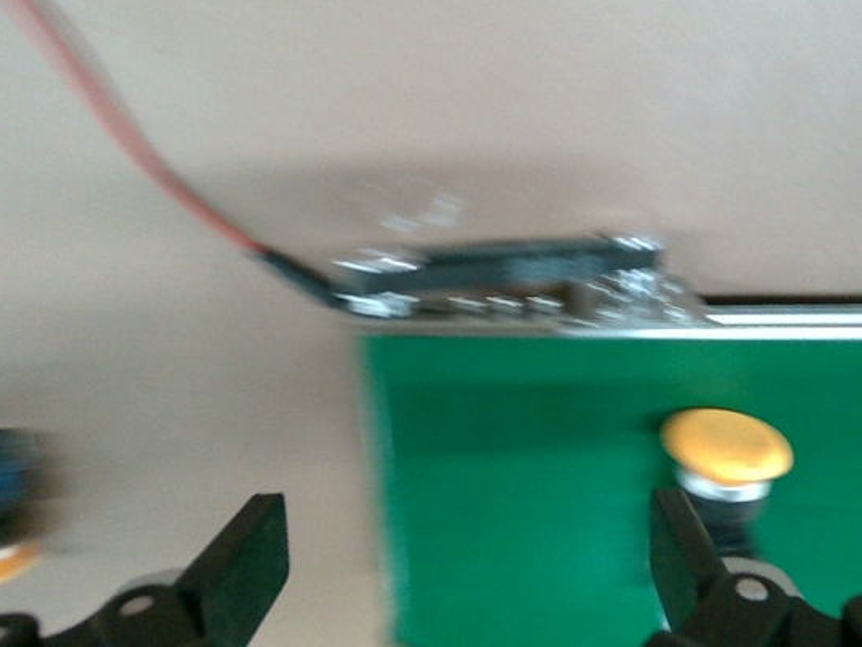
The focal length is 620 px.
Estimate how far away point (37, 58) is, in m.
0.278
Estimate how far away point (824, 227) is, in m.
0.279
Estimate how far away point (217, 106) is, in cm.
28.0
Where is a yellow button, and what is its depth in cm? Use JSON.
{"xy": [723, 446], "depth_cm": 22.3}
